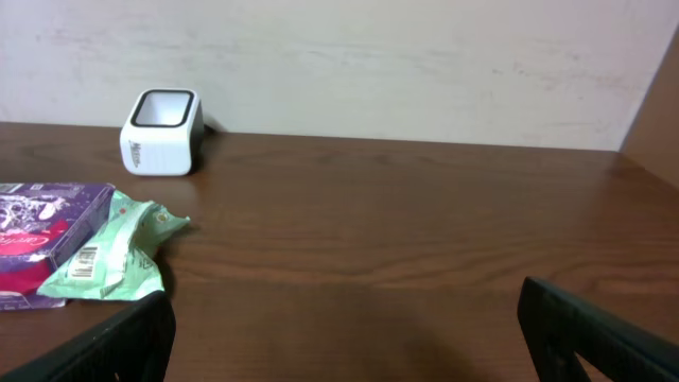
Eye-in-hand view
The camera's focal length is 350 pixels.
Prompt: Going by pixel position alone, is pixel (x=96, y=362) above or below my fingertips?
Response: below

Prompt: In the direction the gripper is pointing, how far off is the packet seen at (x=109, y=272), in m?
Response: about 0.144 m

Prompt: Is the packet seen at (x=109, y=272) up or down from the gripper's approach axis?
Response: down

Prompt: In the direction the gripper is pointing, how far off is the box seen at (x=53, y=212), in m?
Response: about 0.184 m

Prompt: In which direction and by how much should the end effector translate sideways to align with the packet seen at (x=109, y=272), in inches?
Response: 7.1 in to the left

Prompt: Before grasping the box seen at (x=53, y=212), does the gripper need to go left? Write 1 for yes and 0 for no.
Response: 1

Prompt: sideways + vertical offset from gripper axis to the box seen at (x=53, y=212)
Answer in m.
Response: 0.244 m to the left / 0.069 m down

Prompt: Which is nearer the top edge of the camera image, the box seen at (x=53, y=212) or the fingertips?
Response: the box seen at (x=53, y=212)

